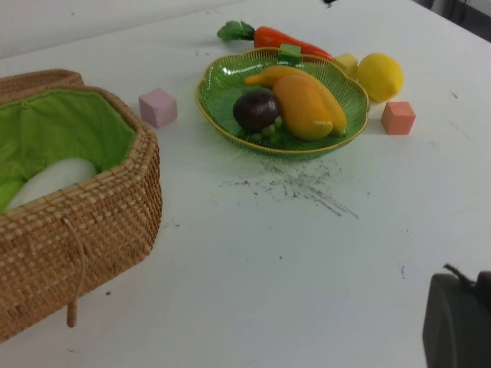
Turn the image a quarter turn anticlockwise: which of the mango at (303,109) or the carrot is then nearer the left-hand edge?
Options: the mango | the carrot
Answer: the carrot
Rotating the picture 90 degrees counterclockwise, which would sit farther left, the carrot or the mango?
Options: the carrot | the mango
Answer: the carrot
